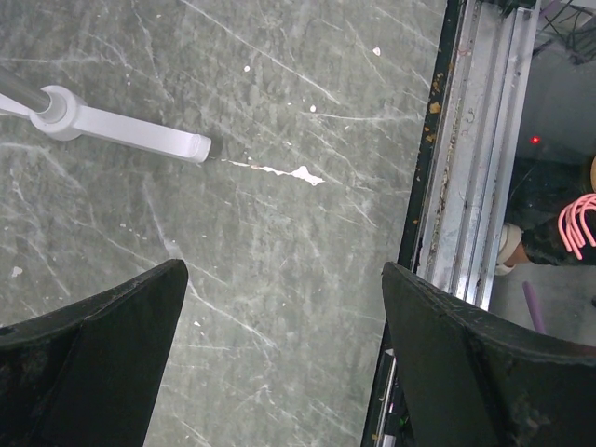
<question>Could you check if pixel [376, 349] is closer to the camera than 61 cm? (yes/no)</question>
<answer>Yes.</answer>
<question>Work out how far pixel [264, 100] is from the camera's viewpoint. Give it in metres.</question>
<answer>0.440 m.</answer>
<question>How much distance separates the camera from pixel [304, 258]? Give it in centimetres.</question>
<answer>42.4 cm.</answer>
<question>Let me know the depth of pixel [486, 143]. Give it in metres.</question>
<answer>0.433 m.</answer>
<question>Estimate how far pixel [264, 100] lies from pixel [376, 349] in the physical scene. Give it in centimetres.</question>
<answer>32.2 cm.</answer>
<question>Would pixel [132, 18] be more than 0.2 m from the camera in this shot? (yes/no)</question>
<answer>Yes.</answer>
